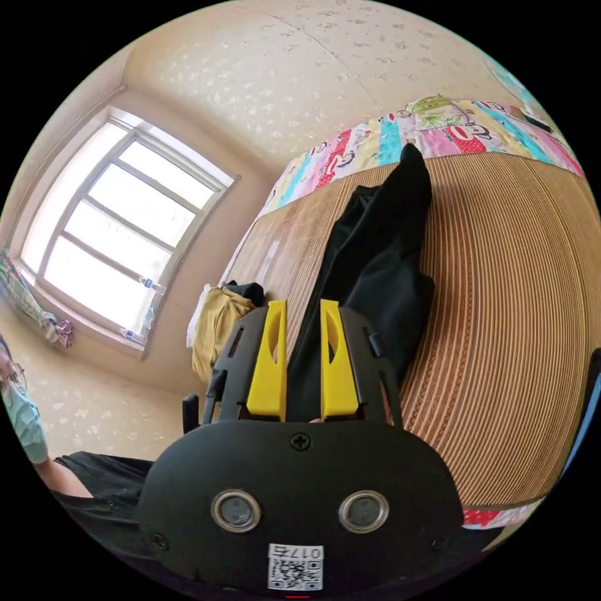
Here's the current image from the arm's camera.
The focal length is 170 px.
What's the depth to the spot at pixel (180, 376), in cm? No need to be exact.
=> 137 centimeters.
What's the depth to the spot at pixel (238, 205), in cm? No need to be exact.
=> 151 centimeters.
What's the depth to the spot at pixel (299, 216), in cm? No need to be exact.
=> 73 centimeters.
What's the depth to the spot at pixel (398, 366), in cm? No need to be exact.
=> 24 centimeters.
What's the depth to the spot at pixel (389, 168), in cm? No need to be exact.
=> 47 centimeters.
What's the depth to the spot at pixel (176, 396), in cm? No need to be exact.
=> 133 centimeters.
